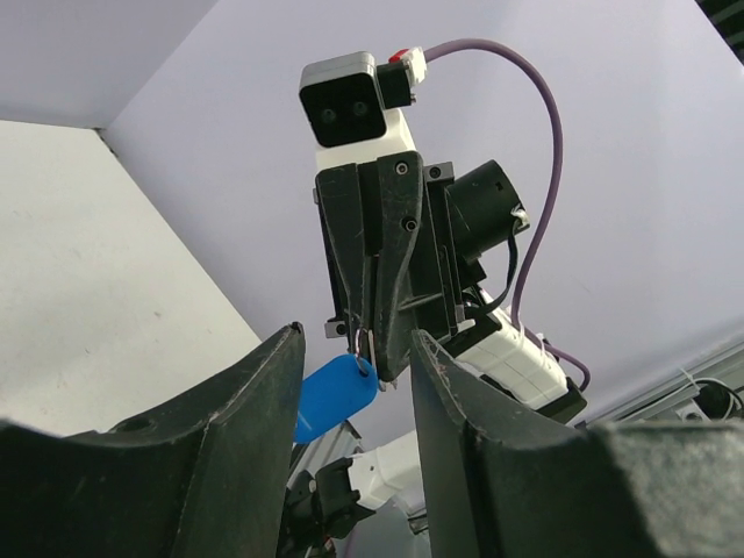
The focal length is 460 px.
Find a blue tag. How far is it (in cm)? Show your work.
Position in the image: (337, 392)
Edge pixels: (313, 373), (344, 420)
Span in the image = sqrt((344 - 313)^2 + (420 - 373)^2) = 56 px
Real span ≈ 2.0 cm
Depth = focal length * real span / span in the image = 460 * 2.0 / 56 = 16.4 cm
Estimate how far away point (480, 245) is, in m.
0.322
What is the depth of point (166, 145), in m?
0.911
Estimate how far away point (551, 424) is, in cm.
7.4
